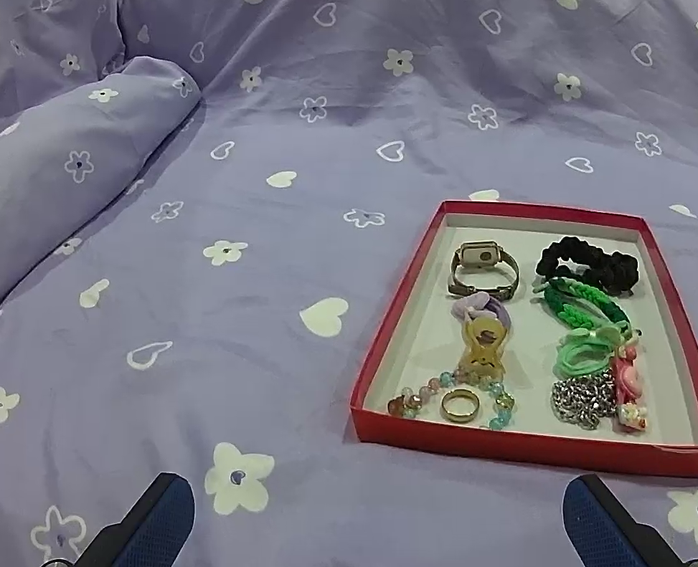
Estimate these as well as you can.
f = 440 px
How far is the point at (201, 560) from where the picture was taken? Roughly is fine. The depth of the point at (201, 560) is 18 centimeters.
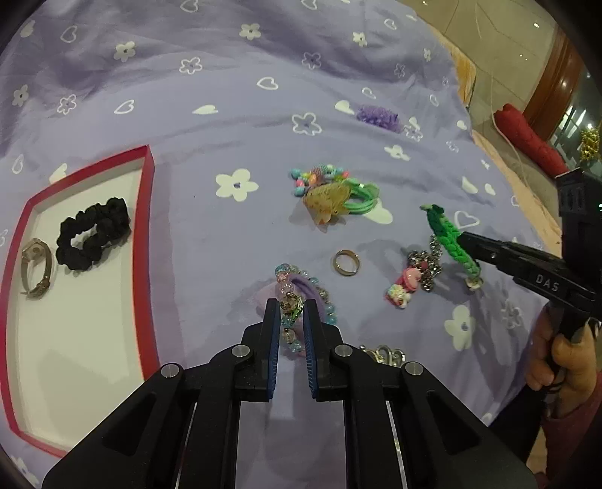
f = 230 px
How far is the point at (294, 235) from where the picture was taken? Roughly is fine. The depth of the point at (294, 235) is 20 centimeters.
